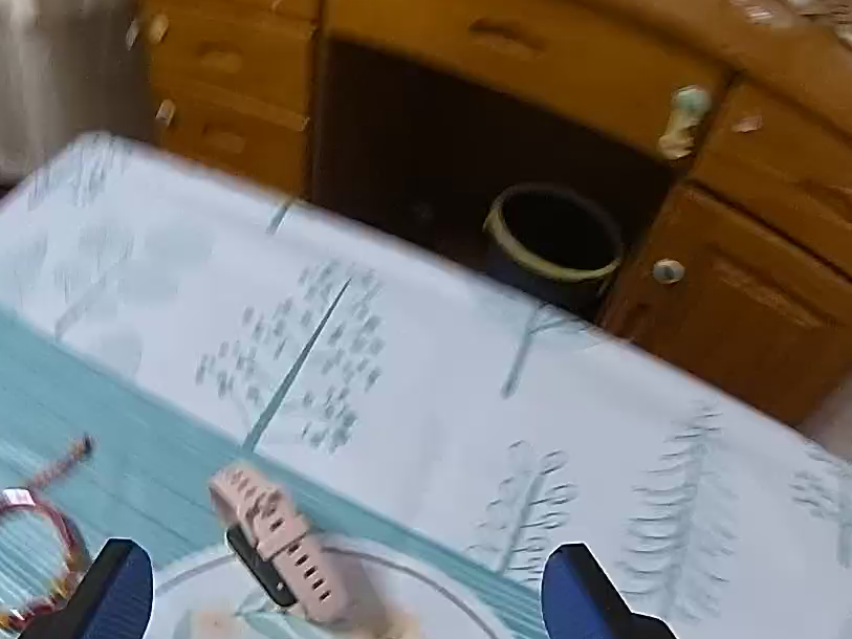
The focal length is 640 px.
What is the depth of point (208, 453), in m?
0.301
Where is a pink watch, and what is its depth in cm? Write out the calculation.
Location: (275, 541)
Edges: (223, 469), (332, 622)
Span in the image = sqrt((332 - 223)^2 + (622 - 469)^2) = 188 px
Actual span: about 7.3 cm
Distance from the camera = focal length * actual span / span in the image = 640 * 7.3 / 188 = 24.9 cm
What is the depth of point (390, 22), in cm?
69.4
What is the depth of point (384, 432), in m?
0.314
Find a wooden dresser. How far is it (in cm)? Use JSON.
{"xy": [816, 204], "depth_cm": 55.8}
